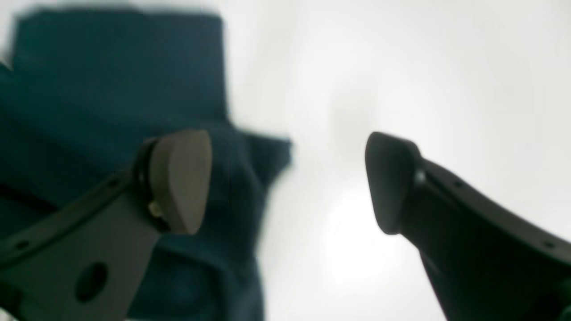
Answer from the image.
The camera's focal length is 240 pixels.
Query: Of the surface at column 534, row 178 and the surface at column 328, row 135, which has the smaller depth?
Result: The surface at column 328, row 135.
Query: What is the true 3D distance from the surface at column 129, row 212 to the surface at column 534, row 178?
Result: It's about 38.7 cm.
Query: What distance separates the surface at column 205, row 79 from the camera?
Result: Looks like 21.5 cm.
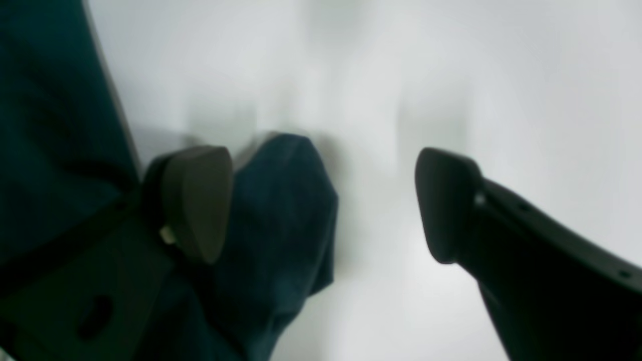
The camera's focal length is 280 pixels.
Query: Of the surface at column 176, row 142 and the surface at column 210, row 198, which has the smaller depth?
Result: The surface at column 210, row 198.
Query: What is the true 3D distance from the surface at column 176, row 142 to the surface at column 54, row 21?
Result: It's about 9.4 cm.
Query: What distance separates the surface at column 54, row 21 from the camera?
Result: Looks like 15.0 cm.
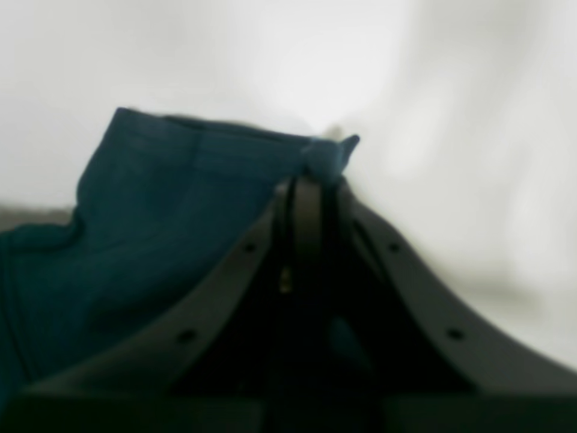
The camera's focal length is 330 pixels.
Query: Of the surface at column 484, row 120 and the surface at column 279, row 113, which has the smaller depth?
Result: The surface at column 484, row 120.
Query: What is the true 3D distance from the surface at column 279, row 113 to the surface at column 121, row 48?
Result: It's about 7.8 cm.
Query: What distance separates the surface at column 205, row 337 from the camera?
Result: Looks like 5.9 cm.
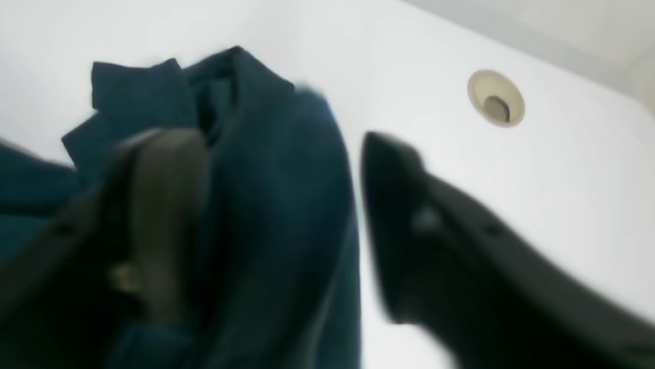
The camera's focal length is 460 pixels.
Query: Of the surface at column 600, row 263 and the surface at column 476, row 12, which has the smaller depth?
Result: The surface at column 600, row 263.
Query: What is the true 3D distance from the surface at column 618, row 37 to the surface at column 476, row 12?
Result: It's about 15.6 cm.
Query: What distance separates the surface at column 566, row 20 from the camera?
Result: Looks like 52.9 cm.
